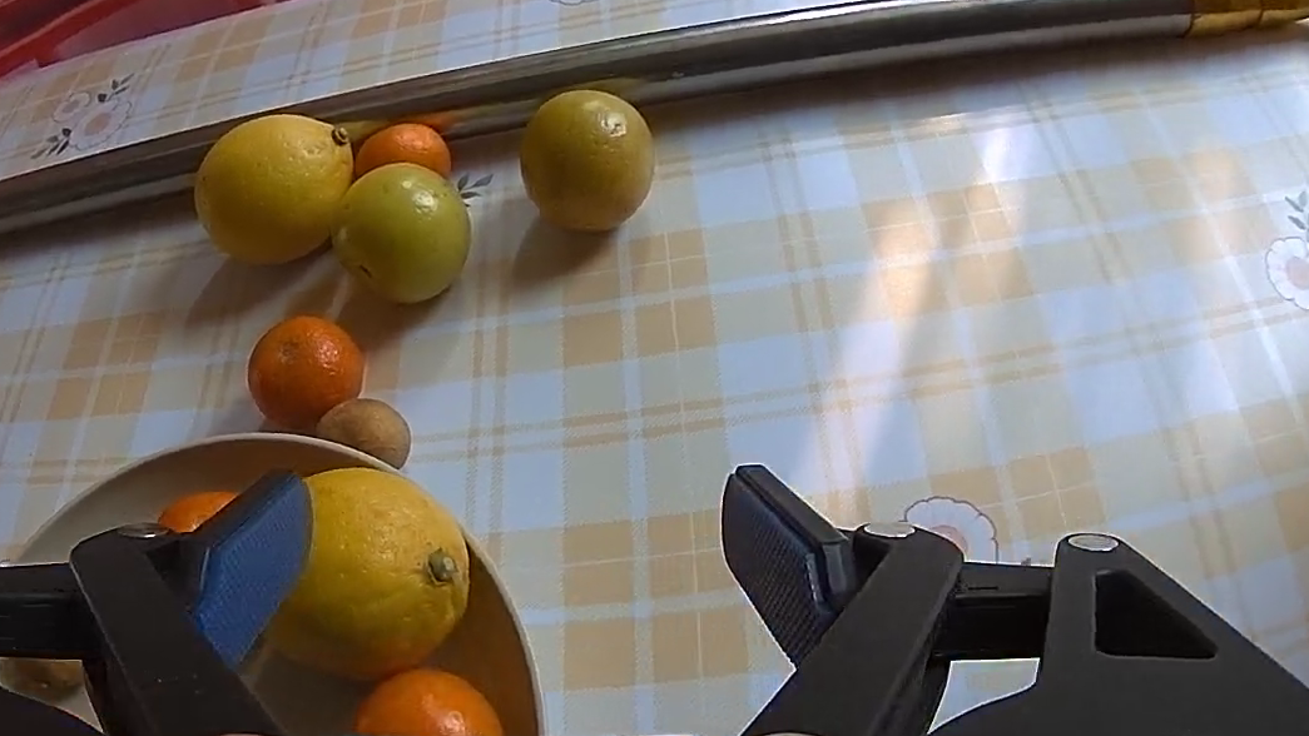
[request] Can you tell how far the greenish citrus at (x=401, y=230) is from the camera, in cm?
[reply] 30.1 centimetres
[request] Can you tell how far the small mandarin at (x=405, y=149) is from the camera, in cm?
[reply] 33.6 centimetres
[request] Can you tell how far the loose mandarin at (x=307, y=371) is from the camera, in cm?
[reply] 28.7 centimetres
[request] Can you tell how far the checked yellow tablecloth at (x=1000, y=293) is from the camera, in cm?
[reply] 26.7 centimetres
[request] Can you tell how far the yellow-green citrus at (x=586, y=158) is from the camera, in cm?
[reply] 30.1 centimetres
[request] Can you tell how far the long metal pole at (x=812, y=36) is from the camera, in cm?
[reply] 32.7 centimetres
